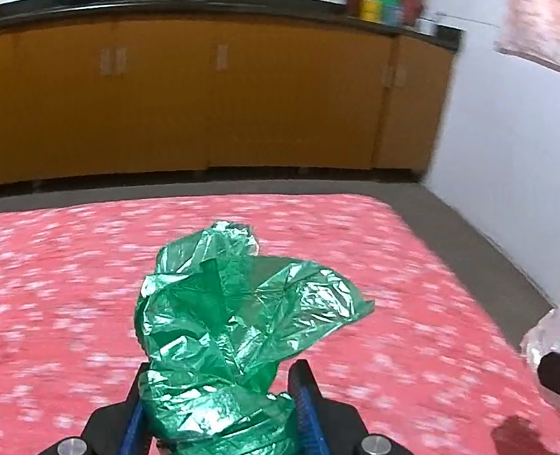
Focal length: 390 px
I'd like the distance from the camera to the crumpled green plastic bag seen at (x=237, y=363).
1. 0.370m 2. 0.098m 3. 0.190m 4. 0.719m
2.
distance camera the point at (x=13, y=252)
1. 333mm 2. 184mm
1.
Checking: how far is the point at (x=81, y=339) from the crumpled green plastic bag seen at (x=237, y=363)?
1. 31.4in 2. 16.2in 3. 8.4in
3.
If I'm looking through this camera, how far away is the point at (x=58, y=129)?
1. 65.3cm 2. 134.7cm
2.
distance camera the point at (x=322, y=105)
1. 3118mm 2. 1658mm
2.
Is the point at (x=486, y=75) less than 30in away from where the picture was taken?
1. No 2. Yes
1.
